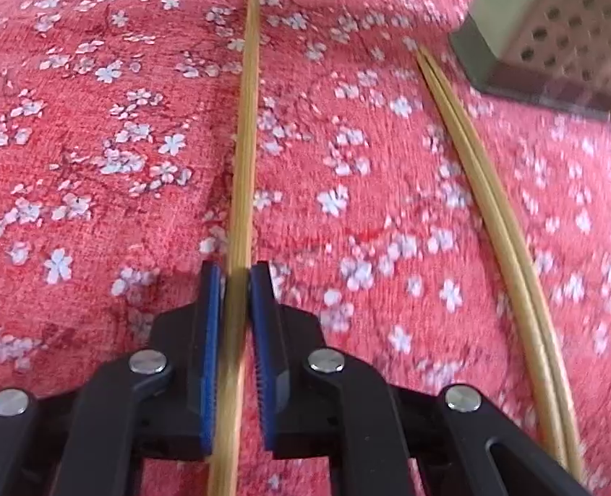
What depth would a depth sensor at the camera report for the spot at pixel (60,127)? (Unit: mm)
136 millimetres
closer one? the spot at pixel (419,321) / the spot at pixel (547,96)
the spot at pixel (419,321)
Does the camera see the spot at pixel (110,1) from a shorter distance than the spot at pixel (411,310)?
no
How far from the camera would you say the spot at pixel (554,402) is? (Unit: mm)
129 millimetres
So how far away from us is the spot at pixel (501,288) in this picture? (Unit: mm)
152 millimetres
